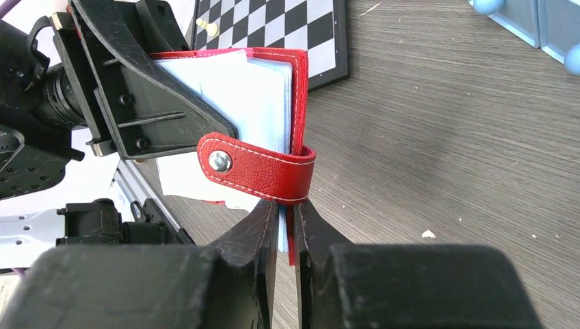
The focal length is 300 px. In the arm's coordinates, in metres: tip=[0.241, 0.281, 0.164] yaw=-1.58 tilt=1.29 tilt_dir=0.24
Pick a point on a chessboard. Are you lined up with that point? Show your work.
Chessboard: pixel (293, 24)
Spot straight below the gripper: (285, 198)
Offset right in the image ≈ -0.093 m (measured in the arm's xy plane; from this camera angle, the point appears right of the landing spot)
Offset up in the image ≈ 0.249 m
Image right, in the arm's axes = (cos(yaw), sin(yaw)) = (cos(-1.58), sin(-1.58)) = (-0.009, -1.000)
Image up, in the arm's axes = (-sin(yaw), cos(yaw)) = (1.000, -0.009)
Move = offset right × image right + offset up × image up = -0.093 × (-0.009, -1.000) + 0.249 × (1.000, -0.009) = (0.250, 0.091) m
Goal = tip + move = (0.241, 0.281) + (0.250, 0.091) = (0.491, 0.372) m
Distance to move = √(0.250² + 0.091²) = 0.266 m
Lined up (within 0.02 m)? 0.266 ≥ 0.02, so no
